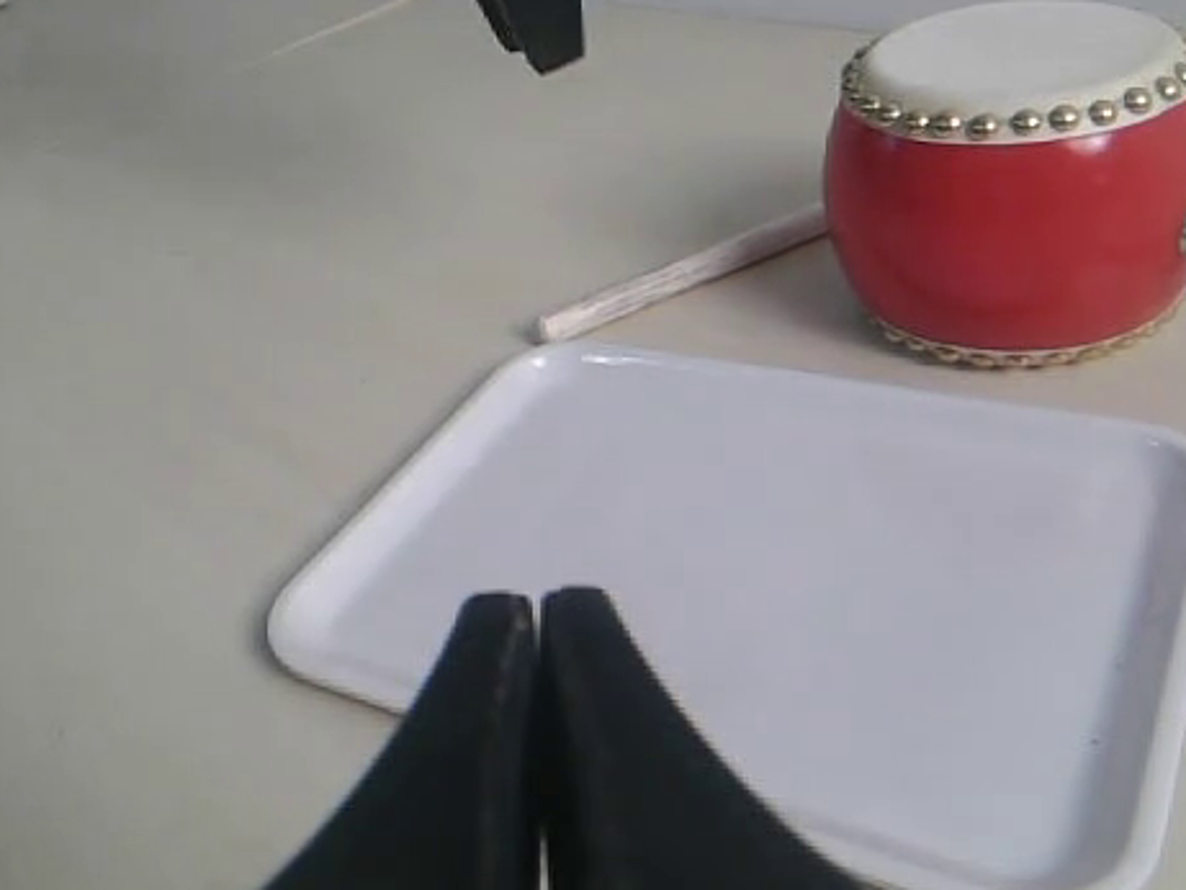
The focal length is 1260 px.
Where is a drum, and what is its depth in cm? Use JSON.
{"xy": [1025, 153], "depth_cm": 42.7}
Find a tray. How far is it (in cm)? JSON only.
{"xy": [922, 608], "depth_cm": 38.1}
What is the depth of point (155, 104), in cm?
94.4
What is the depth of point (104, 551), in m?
0.476
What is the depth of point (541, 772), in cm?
10.2
